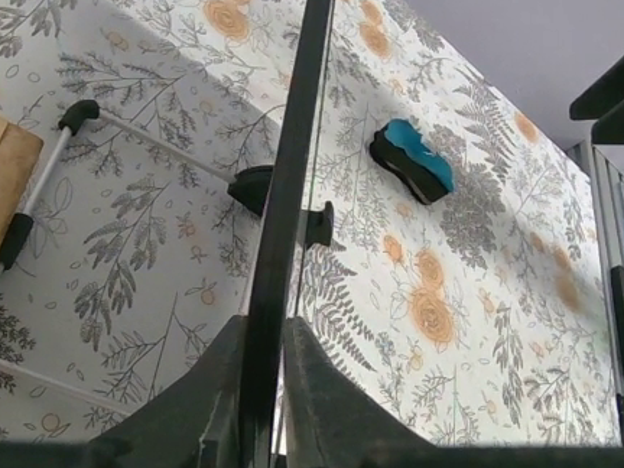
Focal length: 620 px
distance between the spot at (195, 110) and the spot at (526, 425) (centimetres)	32.8
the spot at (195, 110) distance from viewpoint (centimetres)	39.4
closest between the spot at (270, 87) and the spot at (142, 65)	spot at (142, 65)
